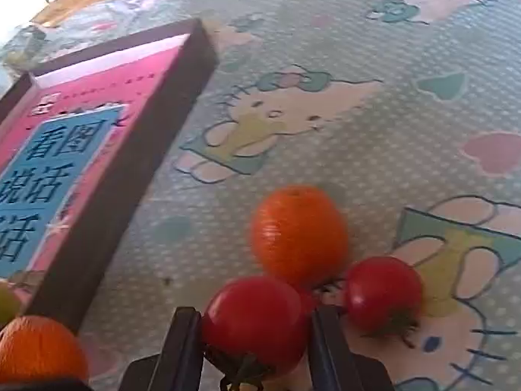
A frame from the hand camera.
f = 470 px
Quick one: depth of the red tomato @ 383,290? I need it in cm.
16.3 cm
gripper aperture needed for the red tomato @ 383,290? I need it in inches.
1.2 in
